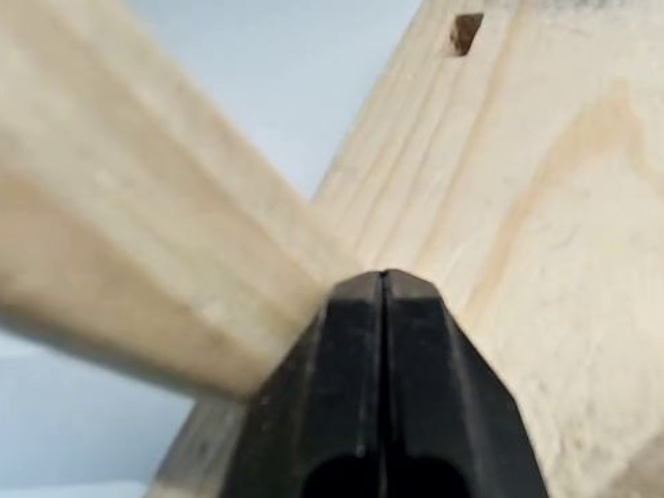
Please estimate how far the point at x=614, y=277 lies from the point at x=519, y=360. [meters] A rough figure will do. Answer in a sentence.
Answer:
Taking depth into account, the point at x=614, y=277 and the point at x=519, y=360 are 0.03 meters apart.
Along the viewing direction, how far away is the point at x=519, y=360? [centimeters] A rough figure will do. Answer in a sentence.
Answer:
Along the camera's viewing axis, the point at x=519, y=360 is 9 centimeters out.
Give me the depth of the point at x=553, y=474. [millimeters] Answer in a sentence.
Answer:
The point at x=553, y=474 appears at a camera distance of 71 millimeters.
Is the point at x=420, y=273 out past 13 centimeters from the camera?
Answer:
No.
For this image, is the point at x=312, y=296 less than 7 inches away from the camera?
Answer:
Yes.
